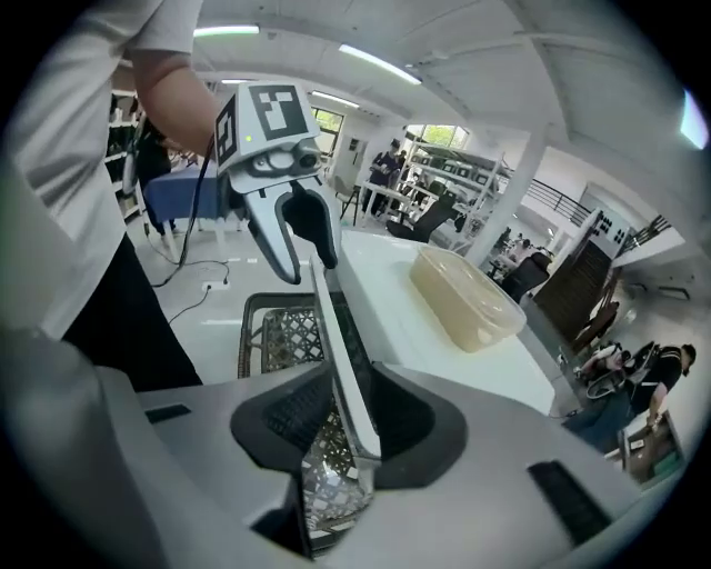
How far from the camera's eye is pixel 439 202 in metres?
2.09

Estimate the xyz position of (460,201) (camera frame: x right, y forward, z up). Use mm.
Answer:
(1630, 2237, 1248)

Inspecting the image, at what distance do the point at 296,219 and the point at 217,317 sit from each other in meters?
1.26

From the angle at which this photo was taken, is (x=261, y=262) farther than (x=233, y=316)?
Yes

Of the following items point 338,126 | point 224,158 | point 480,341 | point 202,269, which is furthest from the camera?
point 338,126

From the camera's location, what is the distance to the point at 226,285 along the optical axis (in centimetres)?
122.8

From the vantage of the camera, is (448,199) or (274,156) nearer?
(274,156)

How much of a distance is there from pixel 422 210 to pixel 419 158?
1102mm

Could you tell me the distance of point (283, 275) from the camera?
0.516 feet

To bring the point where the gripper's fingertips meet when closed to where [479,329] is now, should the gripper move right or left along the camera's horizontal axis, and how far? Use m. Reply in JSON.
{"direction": "right", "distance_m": 0.132}

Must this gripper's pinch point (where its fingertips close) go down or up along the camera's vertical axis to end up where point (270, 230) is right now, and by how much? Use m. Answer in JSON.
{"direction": "up", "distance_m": 0.101}

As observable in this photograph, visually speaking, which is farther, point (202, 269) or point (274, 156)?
point (202, 269)

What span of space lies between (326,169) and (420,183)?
10.910ft

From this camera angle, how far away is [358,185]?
565.8 centimetres

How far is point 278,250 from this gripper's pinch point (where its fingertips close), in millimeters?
114

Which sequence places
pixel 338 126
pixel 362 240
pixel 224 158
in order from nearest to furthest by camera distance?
pixel 224 158 < pixel 362 240 < pixel 338 126

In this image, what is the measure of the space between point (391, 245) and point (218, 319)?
51.43 inches

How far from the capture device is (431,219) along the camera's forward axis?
6.825 ft

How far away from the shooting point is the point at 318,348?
423 millimetres

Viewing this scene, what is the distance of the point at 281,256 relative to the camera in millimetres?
152

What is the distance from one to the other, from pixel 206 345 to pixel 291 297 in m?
0.92

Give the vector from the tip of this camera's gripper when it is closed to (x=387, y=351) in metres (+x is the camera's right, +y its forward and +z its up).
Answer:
(0.036, 0.040, -0.011)

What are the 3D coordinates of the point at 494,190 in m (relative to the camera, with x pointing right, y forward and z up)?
(1.963, 1.802, 1.288)

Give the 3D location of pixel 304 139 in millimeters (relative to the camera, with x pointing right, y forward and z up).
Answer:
(-49, 130, 137)

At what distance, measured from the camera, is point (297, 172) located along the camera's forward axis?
0.15 meters

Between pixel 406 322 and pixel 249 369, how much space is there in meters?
0.39

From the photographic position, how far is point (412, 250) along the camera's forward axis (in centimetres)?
32.0
